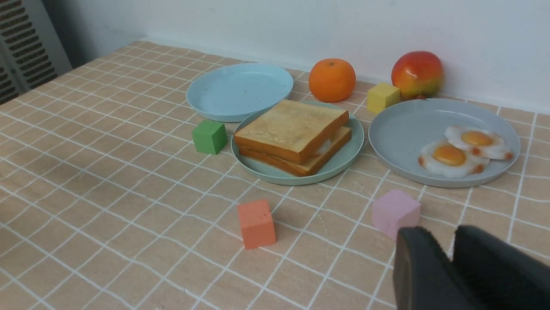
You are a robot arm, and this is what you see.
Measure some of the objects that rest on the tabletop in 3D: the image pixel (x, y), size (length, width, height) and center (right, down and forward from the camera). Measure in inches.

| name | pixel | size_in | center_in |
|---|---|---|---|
| pink cube | [395, 209] | [1.5, 1.4, 1.4] | [5.0, 2.6, 16.1] |
| orange-red block | [257, 225] | [1.4, 1.4, 1.3] | [-0.8, 3.1, 16.6] |

